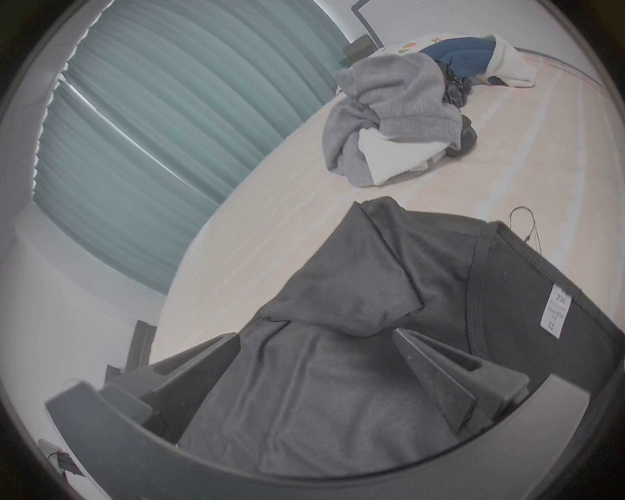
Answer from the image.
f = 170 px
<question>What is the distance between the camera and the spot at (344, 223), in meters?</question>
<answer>It's about 0.184 meters away.</answer>
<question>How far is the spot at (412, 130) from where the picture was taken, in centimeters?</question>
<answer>Estimated at 13.2 centimeters.</answer>
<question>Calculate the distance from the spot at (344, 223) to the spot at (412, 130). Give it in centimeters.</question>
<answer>That's roughly 12.4 centimeters.</answer>
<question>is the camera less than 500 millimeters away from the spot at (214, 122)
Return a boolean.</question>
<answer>false</answer>
